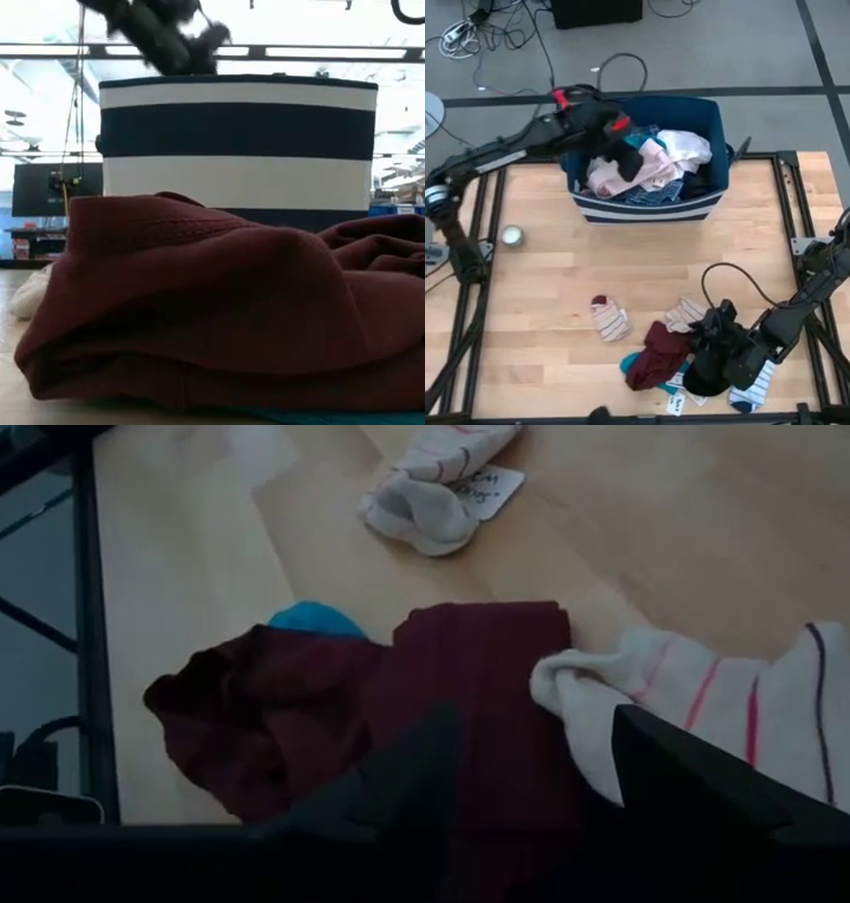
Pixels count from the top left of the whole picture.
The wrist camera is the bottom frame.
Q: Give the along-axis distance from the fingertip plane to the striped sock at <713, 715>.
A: 4.7cm
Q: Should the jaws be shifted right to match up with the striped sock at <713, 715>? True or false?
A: true
